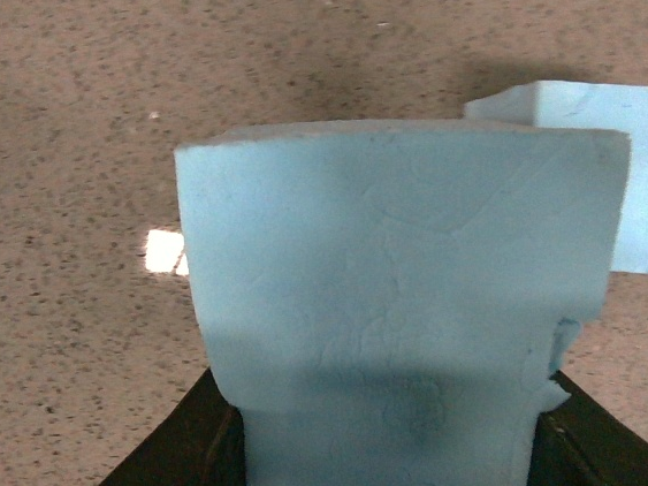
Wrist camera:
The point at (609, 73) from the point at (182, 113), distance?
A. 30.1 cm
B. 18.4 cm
B.
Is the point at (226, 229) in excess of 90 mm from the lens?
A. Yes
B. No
B.
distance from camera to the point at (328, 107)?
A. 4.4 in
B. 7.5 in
B.
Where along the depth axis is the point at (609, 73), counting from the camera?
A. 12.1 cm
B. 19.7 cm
B.
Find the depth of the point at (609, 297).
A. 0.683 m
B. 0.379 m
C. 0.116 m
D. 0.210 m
D.
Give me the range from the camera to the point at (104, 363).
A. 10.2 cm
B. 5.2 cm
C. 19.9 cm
C.
